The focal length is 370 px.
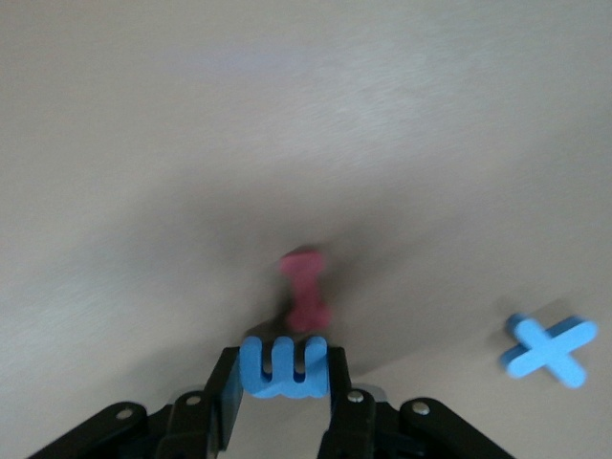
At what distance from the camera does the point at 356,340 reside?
160 mm

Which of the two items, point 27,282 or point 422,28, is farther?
point 27,282

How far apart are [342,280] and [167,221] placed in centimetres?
7.7

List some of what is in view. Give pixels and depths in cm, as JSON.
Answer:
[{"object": "red squiggle", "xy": [306, 293], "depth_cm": 15.1}]

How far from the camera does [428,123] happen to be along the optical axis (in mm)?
145

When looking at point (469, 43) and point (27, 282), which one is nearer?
point (469, 43)

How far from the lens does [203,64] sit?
0.144 metres

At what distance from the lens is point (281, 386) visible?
14.7 cm

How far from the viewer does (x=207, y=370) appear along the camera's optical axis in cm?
16.4

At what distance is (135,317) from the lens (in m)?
0.161

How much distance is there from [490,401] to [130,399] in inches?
6.36

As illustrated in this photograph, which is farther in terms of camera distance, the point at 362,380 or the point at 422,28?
the point at 362,380

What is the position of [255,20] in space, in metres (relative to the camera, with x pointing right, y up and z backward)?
(-0.020, 0.081, -0.141)

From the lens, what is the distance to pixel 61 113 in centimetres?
14.8

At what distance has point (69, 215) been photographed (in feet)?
0.508

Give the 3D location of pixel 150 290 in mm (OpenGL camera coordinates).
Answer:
(-68, -26, -159)

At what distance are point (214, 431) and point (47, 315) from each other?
0.103 metres

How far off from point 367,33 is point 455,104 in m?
0.043
